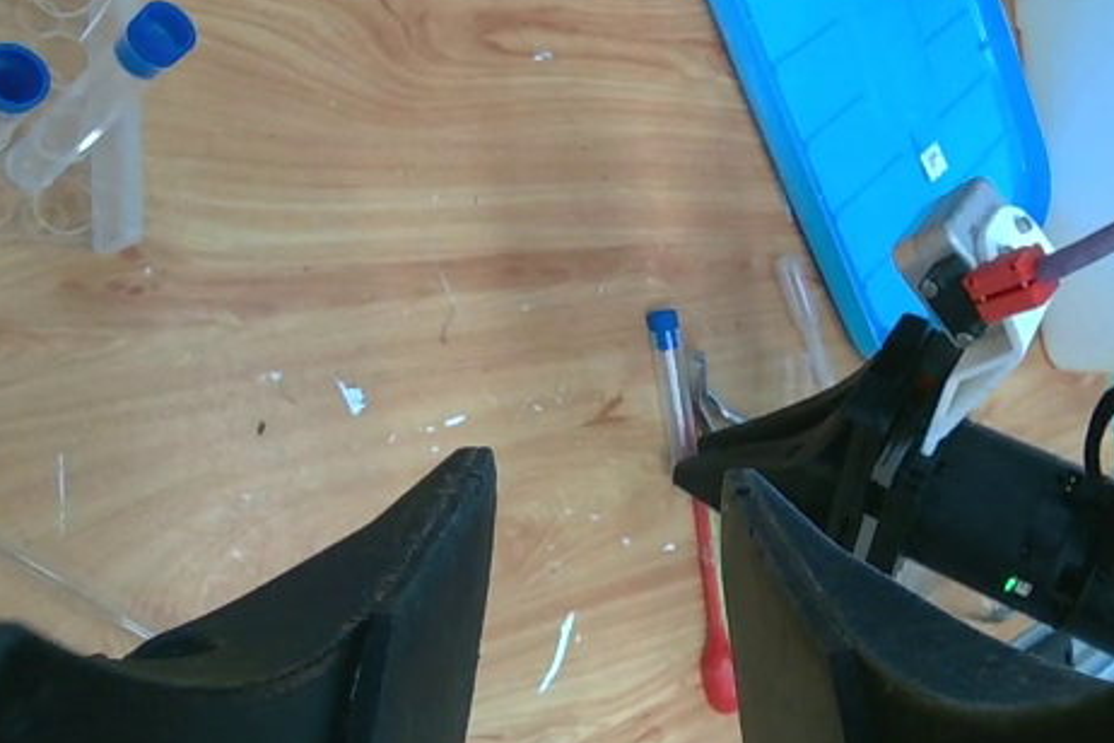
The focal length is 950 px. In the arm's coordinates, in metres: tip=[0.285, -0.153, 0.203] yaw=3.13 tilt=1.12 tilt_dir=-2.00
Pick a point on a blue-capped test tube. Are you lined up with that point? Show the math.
Blue-capped test tube: pixel (10, 78)
Where the gripper would land if it went straight down: (222, 452)
Offset right in the image ≈ -0.074 m
Offset up in the image ≈ 0.077 m
Image right, in the arm's axes = (cos(yaw), sin(yaw)) = (cos(3.13), sin(3.13)) = (-1.000, 0.012)
Image up, in the arm's axes = (-sin(yaw), cos(yaw)) = (-0.012, -1.000)
Move = offset right · image right + offset up · image up = -0.074 · (-1.000, 0.012) + 0.077 · (-0.012, -1.000) = (0.073, -0.078) m
Target = tip + move = (0.285, -0.153) + (0.073, -0.078) = (0.358, -0.231) m
Length of the move = √(0.073² + (-0.078)²) = 0.107 m
Lined up (within 0.02 m)? 0.107 ≥ 0.02, so no
